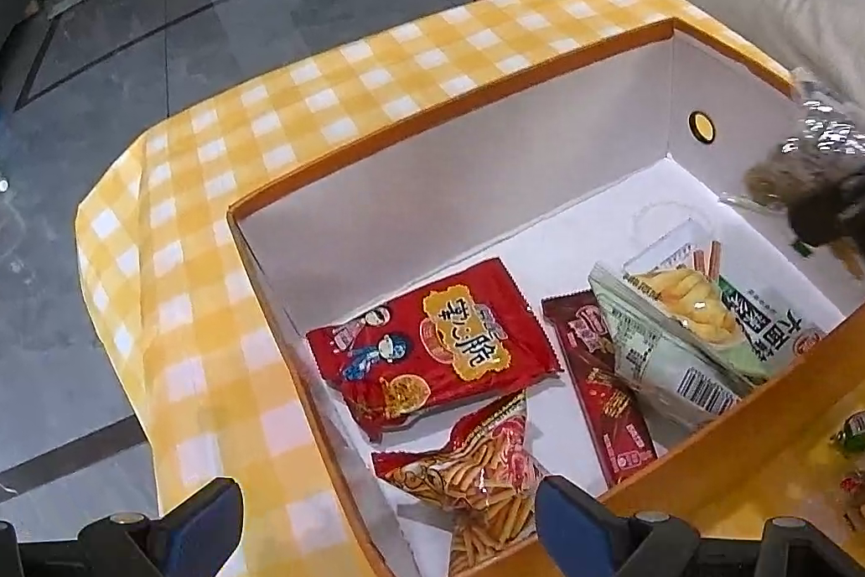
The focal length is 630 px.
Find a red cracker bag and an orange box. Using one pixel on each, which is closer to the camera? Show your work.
Red cracker bag: pixel (462, 336), depth ≈ 33.3 cm
Orange box: pixel (560, 166), depth ≈ 37.4 cm
Compare the depths: 33.3 < 37.4
Answer: red cracker bag
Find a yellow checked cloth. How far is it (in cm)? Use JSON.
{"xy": [173, 310], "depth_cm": 43.4}
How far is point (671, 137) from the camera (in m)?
0.39
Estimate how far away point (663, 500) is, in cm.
21.2
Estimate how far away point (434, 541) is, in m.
0.29
